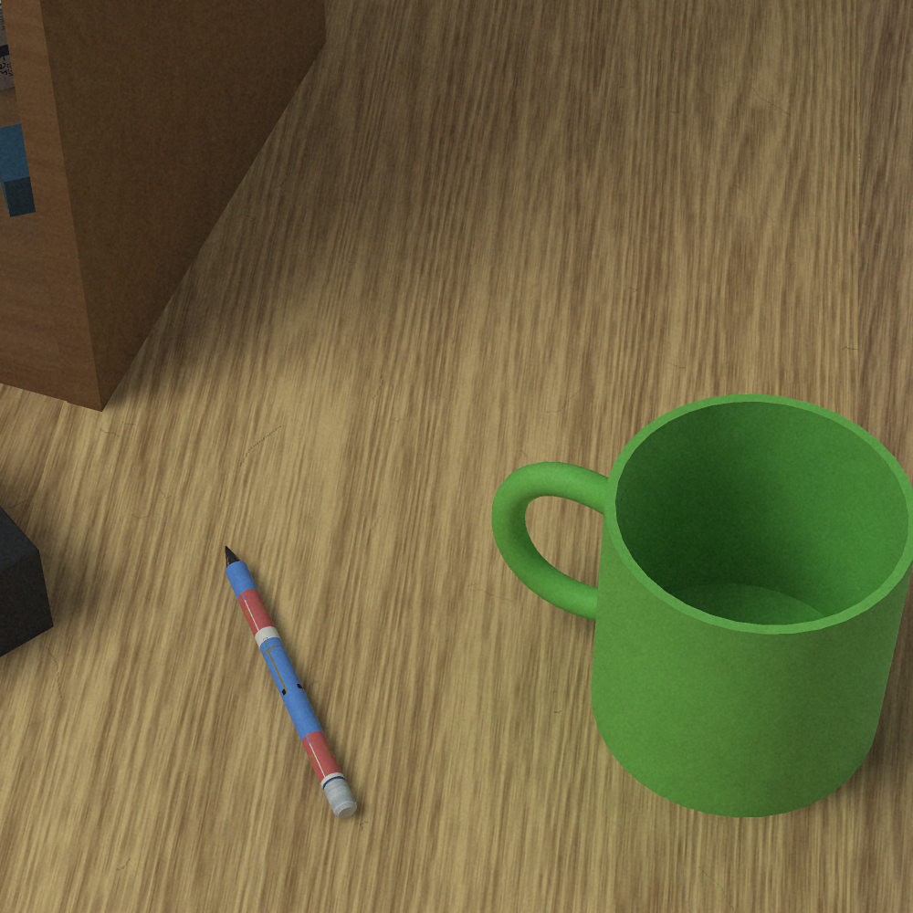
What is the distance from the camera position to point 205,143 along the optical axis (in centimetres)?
86.5

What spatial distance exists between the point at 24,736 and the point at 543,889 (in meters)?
0.161

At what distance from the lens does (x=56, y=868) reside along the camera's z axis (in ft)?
2.362

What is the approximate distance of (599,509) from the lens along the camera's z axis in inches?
28.22

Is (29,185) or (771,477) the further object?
(29,185)

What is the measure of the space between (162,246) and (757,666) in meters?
0.279

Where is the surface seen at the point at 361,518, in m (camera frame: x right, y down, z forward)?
(-0.030, 0.020, 0.806)

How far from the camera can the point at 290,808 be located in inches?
28.89

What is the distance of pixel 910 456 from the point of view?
82.5 centimetres

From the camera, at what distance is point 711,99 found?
3.086ft

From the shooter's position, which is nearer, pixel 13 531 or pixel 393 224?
pixel 13 531

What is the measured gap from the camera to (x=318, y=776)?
2.415 ft

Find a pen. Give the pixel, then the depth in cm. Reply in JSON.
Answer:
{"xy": [289, 687], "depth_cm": 75.4}

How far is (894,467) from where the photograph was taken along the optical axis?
2.314 ft

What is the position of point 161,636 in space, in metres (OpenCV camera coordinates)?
(-0.090, 0.055, 0.775)

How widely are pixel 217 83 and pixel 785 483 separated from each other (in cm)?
25.2

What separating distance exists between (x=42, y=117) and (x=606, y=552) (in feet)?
0.691

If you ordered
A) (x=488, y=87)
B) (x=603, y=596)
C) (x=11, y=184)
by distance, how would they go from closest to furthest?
(x=603, y=596)
(x=11, y=184)
(x=488, y=87)
